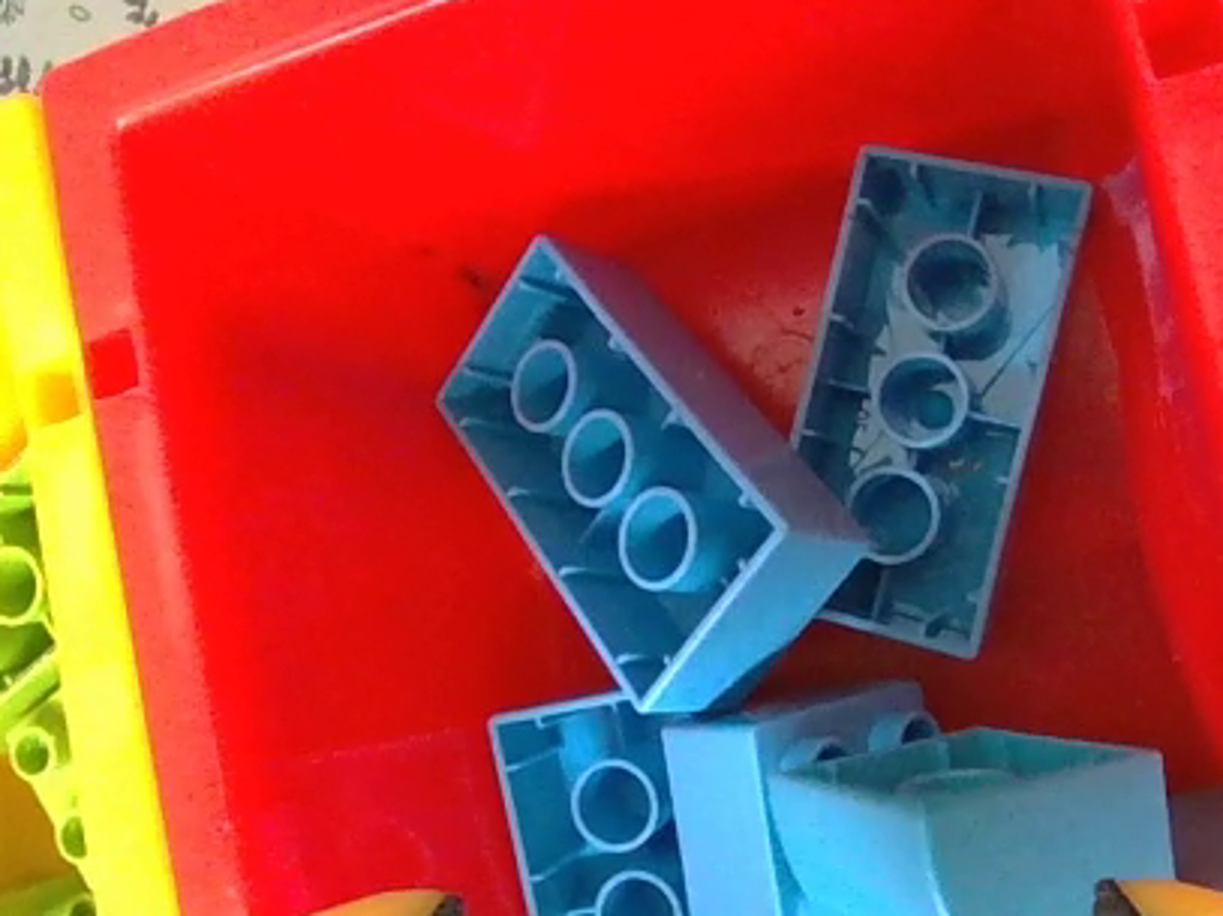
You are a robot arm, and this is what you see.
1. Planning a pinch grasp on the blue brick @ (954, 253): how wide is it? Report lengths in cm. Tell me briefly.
roughly 3.1 cm
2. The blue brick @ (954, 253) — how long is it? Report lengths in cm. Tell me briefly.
Best guess, 6.3 cm.
